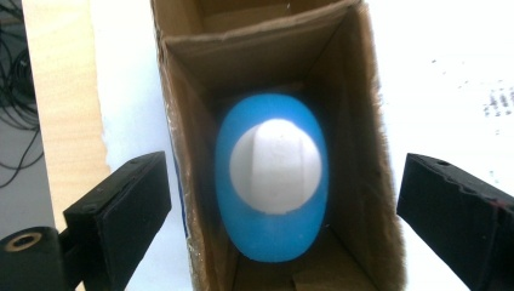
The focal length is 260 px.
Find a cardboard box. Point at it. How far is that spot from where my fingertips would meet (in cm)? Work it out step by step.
Where the fingertips would meet: pixel (279, 163), depth ≈ 11.4 cm
Cardboard box: pixel (243, 47), depth ≈ 14.0 cm
Ahead = object depth − fingertip depth = 14.0 − 11.4 = 2.6 cm
Right of the fingertips ≈ -1.7 cm
Down from the fingertips ≈ -6.0 cm
Distance = √(ahead² + right² + down²) = √(2.6² + (-1.7)² + (-6.0)²) = 6.8 cm
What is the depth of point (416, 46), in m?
0.285
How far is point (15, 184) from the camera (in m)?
1.008
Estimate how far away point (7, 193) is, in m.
1.010
